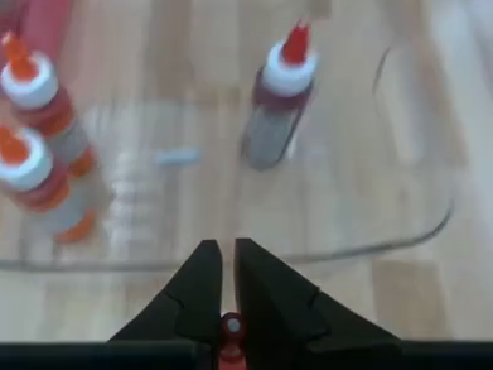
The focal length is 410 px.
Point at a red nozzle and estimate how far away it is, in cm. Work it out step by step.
Location: (295, 48)
Endpoints: (291, 63), (301, 23)
Size in the image = sqrt((301 - 291)^2 + (63 - 23)^2) = 41 px
True size: about 2.1 cm
Distance from the camera = focal length * true size / size in the image = 410 * 2.1 / 41 = 21.0 cm
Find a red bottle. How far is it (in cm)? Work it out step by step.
Location: (284, 81)
Endpoints: (253, 90), (306, 102)
Size in the image = sqrt((306 - 253)^2 + (102 - 90)^2) = 54 px
True size: about 3.3 cm
Distance from the camera = focal length * true size / size in the image = 410 * 3.3 / 54 = 25.1 cm
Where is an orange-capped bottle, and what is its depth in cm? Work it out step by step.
Location: (29, 81)
Endpoints: (17, 119), (67, 92)
Size in the image = sqrt((67 - 17)^2 + (119 - 92)^2) = 57 px
True size: about 3.3 cm
Distance from the camera = focal length * true size / size in the image = 410 * 3.3 / 57 = 23.7 cm
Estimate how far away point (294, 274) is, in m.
0.083
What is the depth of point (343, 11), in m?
0.382
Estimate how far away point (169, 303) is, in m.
0.069
